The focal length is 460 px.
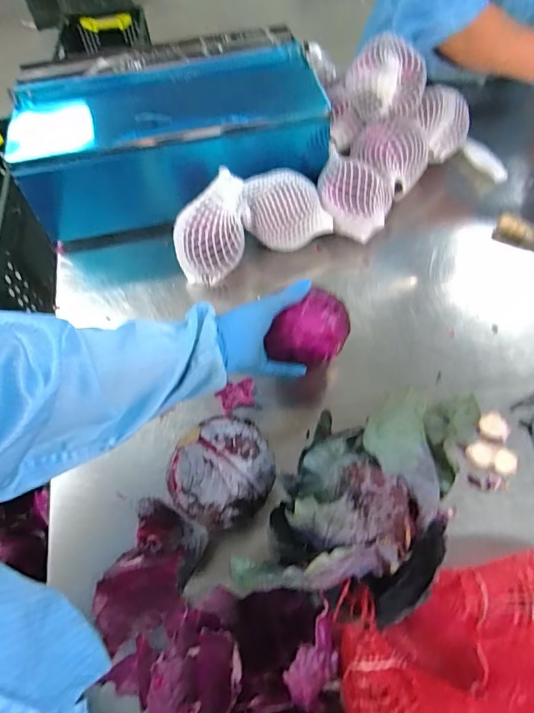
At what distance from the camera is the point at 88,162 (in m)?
0.70

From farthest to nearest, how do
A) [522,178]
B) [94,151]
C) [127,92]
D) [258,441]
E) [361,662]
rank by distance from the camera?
1. [522,178]
2. [127,92]
3. [94,151]
4. [258,441]
5. [361,662]

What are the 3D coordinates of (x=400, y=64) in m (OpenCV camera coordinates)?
(0.210, -0.459, 0.720)

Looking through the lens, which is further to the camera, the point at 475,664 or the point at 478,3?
the point at 478,3

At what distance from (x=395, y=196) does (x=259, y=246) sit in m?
0.26

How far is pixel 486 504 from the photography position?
22.46 inches

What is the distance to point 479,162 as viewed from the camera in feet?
2.84

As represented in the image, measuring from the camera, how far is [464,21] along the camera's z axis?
758 mm

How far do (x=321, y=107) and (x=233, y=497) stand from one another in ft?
1.99

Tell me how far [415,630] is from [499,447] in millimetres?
252

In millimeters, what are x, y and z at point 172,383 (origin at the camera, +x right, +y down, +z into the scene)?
(-95, 28, 463)

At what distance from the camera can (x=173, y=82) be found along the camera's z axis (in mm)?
766

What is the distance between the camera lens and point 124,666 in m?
0.50

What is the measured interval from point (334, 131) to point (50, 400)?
2.305 feet

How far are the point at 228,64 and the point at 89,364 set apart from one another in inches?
24.86

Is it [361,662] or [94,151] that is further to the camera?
[94,151]

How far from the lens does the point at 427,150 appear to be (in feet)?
2.58

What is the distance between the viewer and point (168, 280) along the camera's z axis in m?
0.78

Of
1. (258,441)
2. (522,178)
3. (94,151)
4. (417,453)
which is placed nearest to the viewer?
(417,453)

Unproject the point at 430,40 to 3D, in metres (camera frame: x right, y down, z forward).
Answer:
(0.281, -0.542, 0.785)

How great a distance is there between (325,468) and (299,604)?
0.17 meters

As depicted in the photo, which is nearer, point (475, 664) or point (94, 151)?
point (475, 664)

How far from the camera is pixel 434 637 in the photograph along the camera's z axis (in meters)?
0.49
